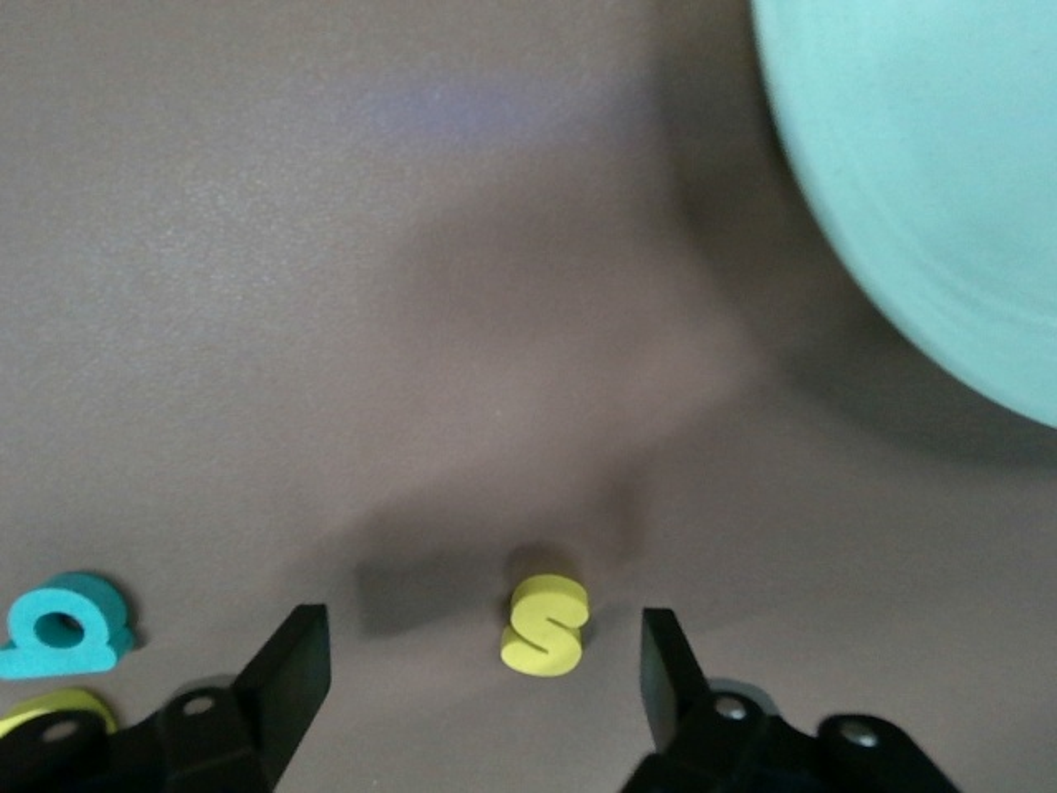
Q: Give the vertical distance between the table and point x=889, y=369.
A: About 0.000 m
